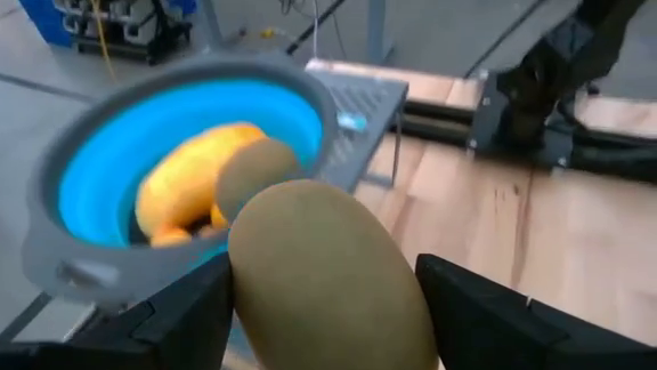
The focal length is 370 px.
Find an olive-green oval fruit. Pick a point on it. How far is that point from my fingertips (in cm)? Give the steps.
Where the fingertips would meet: pixel (329, 274), depth ≈ 11.0 cm
Olive-green oval fruit: pixel (331, 303), depth ≈ 8.6 cm
Forward = object depth − fingertip depth = 8.6 − 11.0 = -2.4 cm
Right of the fingertips ≈ -0.2 cm
Down from the fingertips ≈ 0.3 cm
Straight-line distance = √(forward² + right² + down²) = √((-2.4)² + (-0.2)² + 0.3²) = 2.4 cm
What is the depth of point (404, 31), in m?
2.56
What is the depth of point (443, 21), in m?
2.59
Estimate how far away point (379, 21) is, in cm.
205.3
